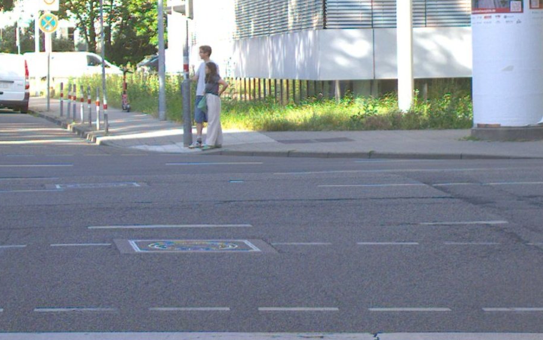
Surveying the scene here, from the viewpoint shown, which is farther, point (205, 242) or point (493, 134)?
point (493, 134)

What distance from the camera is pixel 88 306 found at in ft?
42.8

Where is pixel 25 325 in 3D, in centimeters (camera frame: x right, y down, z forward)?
(-144, 90, 1202)

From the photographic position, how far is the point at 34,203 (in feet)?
71.5

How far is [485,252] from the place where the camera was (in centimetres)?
1648

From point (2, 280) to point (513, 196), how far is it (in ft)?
30.1

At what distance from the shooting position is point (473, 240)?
17.4 meters

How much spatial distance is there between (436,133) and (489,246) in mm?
21646

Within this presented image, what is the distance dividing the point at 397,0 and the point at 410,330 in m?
35.3

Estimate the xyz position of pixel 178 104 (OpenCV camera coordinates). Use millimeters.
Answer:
(-2275, -1585, 49960)

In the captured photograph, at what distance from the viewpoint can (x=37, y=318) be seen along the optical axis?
12.4m

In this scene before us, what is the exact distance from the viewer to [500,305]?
13.3 m

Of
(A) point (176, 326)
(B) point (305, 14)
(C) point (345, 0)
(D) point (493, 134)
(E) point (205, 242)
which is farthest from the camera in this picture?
(B) point (305, 14)

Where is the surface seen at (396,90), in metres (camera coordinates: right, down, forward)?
(2.93, -1.84, 48.07)

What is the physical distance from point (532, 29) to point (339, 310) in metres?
23.9

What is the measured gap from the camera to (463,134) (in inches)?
1504

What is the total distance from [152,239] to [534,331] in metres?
5.88

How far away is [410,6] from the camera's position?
47122 millimetres

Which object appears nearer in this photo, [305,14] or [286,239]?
[286,239]

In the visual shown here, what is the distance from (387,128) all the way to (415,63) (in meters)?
7.45

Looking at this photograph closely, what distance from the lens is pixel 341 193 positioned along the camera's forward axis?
22.9 meters

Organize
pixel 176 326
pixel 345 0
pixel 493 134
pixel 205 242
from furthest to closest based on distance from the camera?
pixel 345 0
pixel 493 134
pixel 205 242
pixel 176 326
